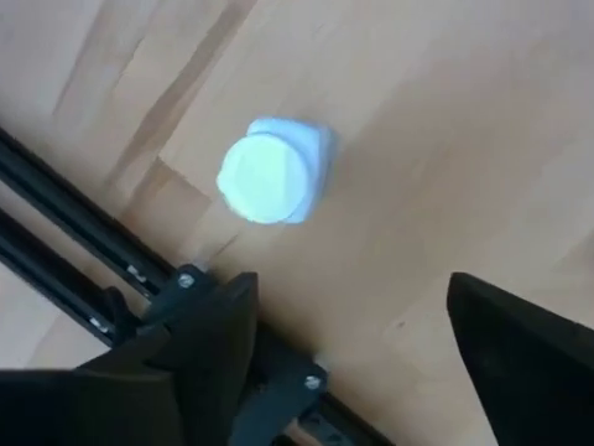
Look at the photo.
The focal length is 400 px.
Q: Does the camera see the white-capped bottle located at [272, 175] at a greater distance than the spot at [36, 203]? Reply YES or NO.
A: NO
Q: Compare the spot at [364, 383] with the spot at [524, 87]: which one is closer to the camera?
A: That's the spot at [524, 87].
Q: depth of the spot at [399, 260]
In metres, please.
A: Somewhere near 0.254 m.
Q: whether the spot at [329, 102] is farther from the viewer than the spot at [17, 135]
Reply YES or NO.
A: NO
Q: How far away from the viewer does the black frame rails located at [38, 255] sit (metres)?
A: 0.296 m.
